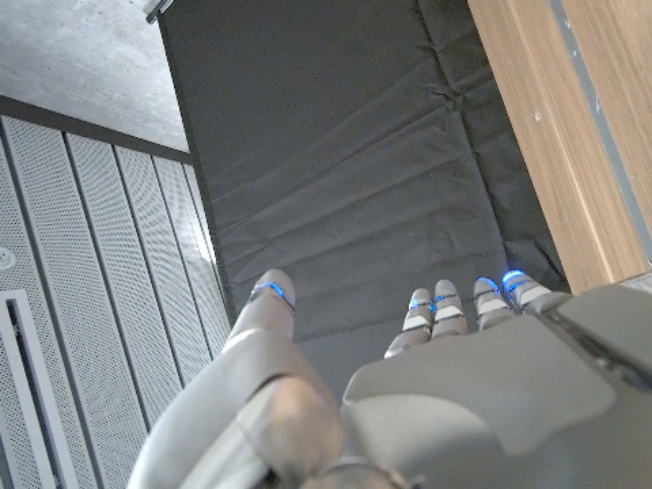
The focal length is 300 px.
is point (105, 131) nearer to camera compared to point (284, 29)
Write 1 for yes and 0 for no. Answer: 0
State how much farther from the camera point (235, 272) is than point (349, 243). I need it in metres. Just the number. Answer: 0.176
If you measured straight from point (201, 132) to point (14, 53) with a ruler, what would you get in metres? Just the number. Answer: 0.750
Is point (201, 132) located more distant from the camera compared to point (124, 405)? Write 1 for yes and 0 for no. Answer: 0
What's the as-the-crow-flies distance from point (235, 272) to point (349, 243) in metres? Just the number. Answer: 0.379
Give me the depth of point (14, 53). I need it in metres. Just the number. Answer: 1.215
